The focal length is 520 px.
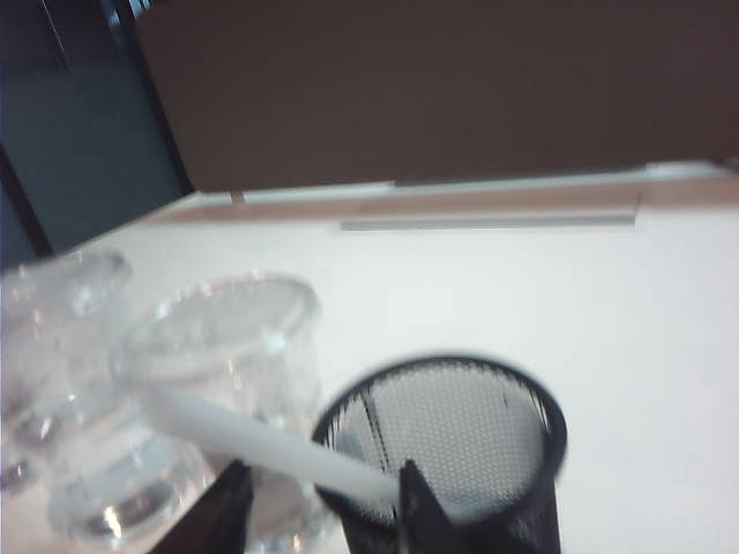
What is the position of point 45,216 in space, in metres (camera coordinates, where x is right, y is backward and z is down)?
(-1.748, -2.791, -0.312)

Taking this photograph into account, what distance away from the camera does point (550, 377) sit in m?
0.353

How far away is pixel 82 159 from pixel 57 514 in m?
3.085

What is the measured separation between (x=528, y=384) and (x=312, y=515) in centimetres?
13.5

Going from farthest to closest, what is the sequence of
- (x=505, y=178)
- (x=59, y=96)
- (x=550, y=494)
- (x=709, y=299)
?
(x=59, y=96) > (x=505, y=178) > (x=709, y=299) > (x=550, y=494)

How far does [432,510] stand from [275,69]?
0.824 meters

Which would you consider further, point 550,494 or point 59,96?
point 59,96

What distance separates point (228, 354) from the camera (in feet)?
0.712

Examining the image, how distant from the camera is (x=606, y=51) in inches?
23.64

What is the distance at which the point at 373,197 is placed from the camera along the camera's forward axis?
0.846 m

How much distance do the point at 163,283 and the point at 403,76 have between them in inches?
16.70

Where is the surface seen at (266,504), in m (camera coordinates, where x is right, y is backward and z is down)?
(-0.052, -0.249, 0.109)

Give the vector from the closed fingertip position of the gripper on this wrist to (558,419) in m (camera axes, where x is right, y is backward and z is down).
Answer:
(0.072, -0.085, 0.012)

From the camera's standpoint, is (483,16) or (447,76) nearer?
(483,16)

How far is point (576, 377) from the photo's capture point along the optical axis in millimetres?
347

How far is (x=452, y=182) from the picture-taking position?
31.44 inches

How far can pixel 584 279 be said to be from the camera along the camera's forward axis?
0.462m

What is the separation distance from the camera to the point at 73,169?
9.514ft

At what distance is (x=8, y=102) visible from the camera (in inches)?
102.60

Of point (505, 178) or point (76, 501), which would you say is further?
point (505, 178)

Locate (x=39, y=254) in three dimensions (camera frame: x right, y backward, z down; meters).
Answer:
(-1.763, -2.767, -0.110)

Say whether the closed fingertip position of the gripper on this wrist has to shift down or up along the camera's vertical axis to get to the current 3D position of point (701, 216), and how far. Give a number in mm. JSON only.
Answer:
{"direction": "up", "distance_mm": 96}

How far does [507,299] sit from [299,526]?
269 mm

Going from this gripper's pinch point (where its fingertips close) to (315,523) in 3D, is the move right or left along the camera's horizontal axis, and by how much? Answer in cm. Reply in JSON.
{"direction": "left", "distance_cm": 2.2}

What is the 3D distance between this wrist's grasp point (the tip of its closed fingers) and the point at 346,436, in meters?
0.118

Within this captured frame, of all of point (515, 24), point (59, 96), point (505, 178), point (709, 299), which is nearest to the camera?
point (709, 299)

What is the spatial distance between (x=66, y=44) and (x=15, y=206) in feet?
3.037
